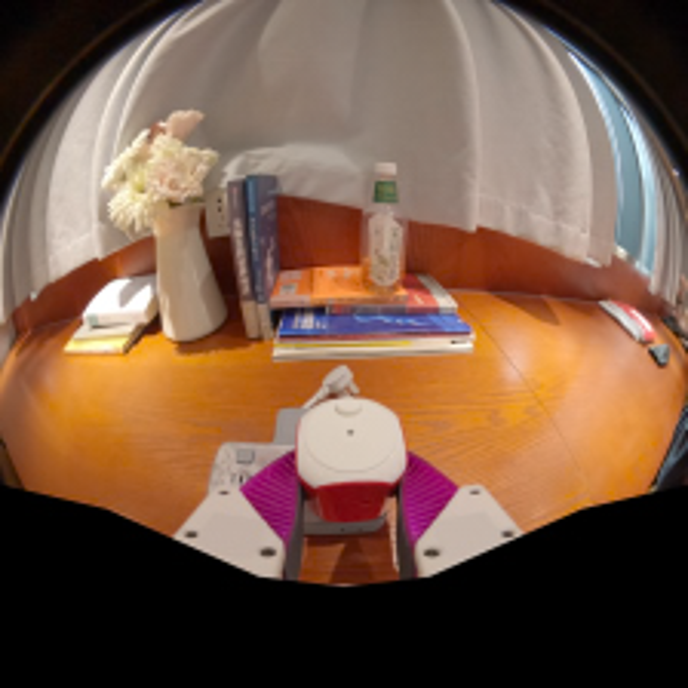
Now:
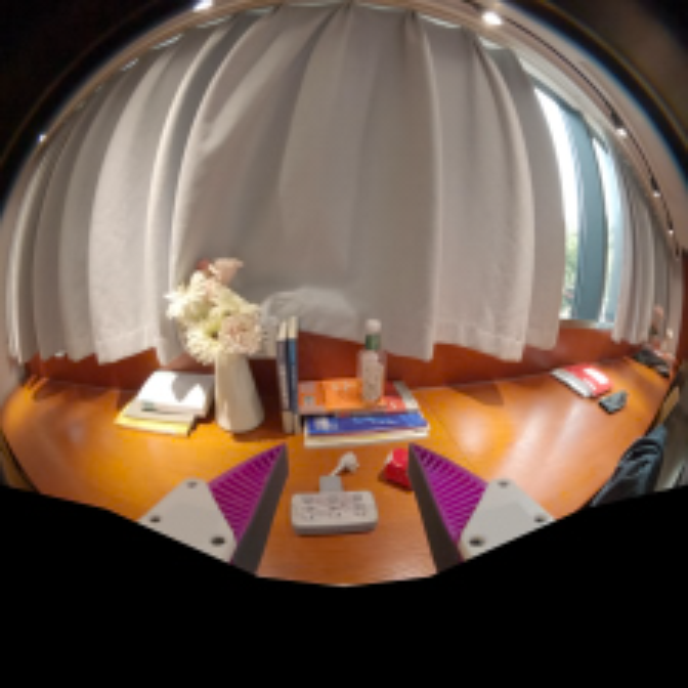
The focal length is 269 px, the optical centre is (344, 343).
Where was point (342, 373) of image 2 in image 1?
[343, 259]
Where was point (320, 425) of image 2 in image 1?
[301, 323]
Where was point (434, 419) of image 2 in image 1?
[478, 326]
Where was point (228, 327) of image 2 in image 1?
[159, 170]
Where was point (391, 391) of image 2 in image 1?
[414, 284]
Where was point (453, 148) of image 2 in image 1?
[473, 32]
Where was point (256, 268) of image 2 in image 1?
[228, 129]
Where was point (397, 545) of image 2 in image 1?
hidden
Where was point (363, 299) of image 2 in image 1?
[372, 152]
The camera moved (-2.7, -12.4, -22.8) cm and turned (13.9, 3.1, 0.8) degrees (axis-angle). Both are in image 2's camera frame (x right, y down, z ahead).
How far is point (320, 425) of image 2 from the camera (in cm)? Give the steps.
Match in image 1: (301, 323)
Lens distortion: small
With the camera's turn undone = (301, 323) rotated by (-13.9, -3.1, -0.8) degrees = (285, 390)
Shift in x = 285 - 320 = -35 px
Pixels from centre = 285 - 344 = -59 px
Depth = (focal length * move right - pixels from centre * move ahead) / shift = (269 * (-2.7) - (-59) * (-22.8)) / (-35) = (-726.3 - 1345.2) / (-35) = -2071.5 / (-35) = 59.2 cm
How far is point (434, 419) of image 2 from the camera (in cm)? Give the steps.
Match in image 1: (478, 326)
Lens distortion: too large to triangulate
Depth by eye: about 66.9 cm
